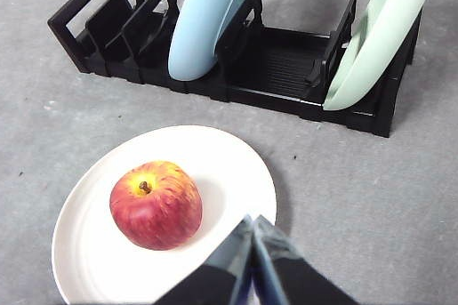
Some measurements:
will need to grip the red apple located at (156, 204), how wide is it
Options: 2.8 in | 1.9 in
2.8 in
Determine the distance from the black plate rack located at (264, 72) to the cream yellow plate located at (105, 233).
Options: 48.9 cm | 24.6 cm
24.6 cm
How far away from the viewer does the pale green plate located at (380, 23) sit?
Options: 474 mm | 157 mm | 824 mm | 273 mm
273 mm
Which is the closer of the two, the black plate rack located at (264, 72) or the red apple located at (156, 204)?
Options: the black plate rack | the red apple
the red apple
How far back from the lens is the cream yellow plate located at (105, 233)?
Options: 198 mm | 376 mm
376 mm
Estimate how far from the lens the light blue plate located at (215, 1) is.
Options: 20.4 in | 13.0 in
13.0 in
